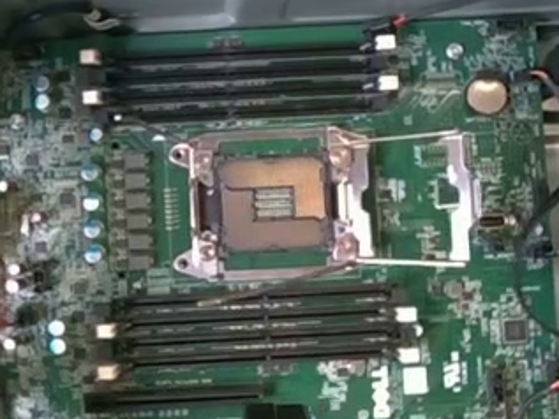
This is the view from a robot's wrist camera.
The spot at 154,6 lies at roughly 0.313 m from the camera.
Relative to the camera, the spot at 115,64 sits at a depth of 0.347 m.
From the spot at 487,111 to the spot at 115,64 it is 0.193 m.
The distance between the lens and the spot at 163,249 is 0.356 m.
Measured point to point, the spot at 164,168 and the spot at 154,6 are 0.084 m apart.
Seen from the camera, the spot at 447,330 lies at a depth of 0.369 m.
